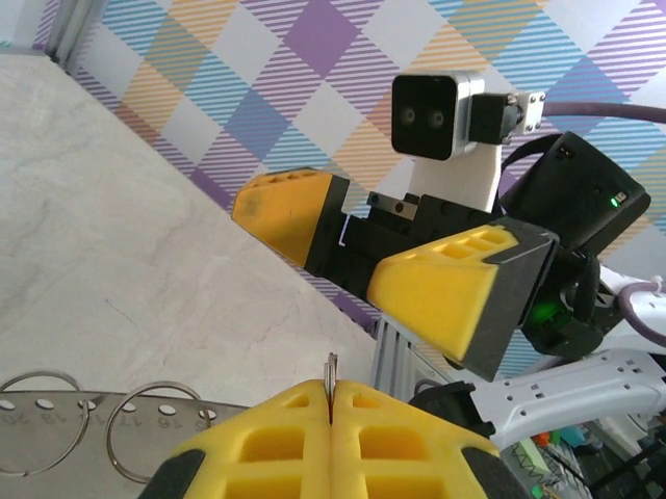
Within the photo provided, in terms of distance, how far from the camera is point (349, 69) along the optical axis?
633 millimetres

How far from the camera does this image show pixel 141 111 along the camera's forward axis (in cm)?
72.7

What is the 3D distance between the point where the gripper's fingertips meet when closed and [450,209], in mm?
137

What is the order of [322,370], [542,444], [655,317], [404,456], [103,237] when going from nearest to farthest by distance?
[404,456] < [655,317] < [103,237] < [322,370] < [542,444]

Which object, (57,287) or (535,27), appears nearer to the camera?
(57,287)

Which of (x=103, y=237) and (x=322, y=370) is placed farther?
(x=322, y=370)

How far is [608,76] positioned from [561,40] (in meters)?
0.084

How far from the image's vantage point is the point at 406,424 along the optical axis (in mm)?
71

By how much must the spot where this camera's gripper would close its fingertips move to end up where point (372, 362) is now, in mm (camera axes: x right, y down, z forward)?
(70, 142, 556)

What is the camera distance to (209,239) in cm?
59.3

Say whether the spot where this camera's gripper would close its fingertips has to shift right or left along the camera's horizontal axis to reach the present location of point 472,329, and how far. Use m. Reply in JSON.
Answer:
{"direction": "right", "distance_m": 0.045}

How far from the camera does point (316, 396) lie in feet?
0.267

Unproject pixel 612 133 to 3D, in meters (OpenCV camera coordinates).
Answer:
(0.416, -0.171, 0.590)

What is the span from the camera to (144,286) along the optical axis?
1.482ft

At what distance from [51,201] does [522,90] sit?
2.086ft

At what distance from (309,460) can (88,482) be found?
0.331m

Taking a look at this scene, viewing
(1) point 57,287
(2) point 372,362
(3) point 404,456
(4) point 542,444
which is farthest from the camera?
(4) point 542,444

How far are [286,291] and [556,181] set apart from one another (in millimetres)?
454

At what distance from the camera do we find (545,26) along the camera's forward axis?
1.835 feet

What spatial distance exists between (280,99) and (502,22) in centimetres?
34.6

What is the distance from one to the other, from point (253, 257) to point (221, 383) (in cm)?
24.0

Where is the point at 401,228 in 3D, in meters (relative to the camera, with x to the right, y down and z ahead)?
(0.042, -0.013, 0.233)

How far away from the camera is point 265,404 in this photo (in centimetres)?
7.9

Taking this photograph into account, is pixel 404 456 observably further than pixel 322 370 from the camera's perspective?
No

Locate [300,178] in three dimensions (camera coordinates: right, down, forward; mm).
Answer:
(-15, -40, 223)

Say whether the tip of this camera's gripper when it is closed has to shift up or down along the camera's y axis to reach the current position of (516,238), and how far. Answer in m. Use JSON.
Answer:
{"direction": "up", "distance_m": 0.040}

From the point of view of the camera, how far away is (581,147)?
0.225m
